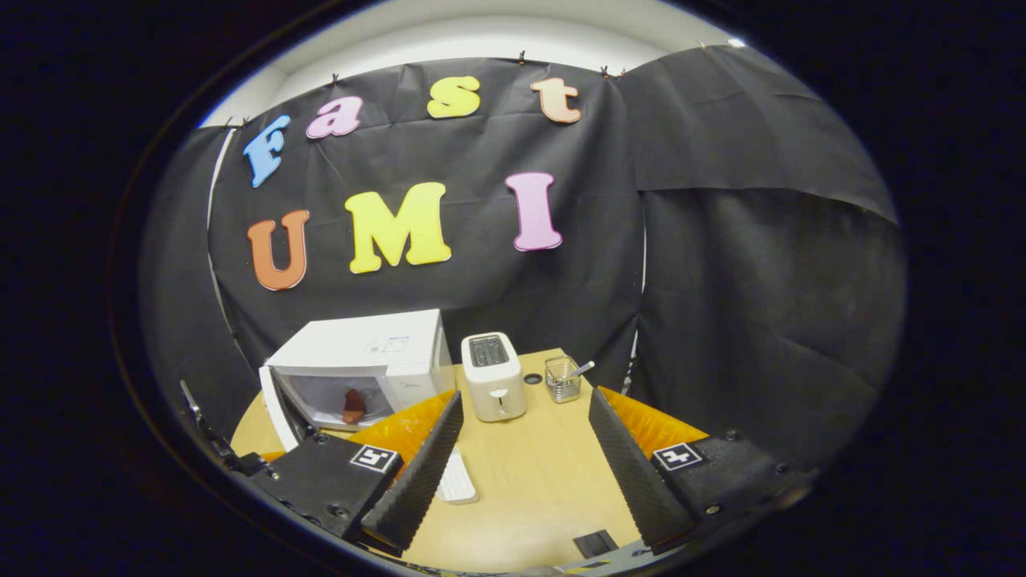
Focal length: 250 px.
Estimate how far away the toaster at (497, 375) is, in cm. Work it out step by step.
Physical size ≈ 11.9 cm
Opposite edges: (466, 382), (521, 371)
Size in the image = √((521 - 466)² + (382 - 371)²) = 56 px
Distance from the camera = focal length · physical size / size in the image = 250 · 11.9 / 56 = 53.1 cm
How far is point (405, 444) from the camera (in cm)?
8.3
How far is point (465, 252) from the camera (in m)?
0.834
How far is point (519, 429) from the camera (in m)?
0.521
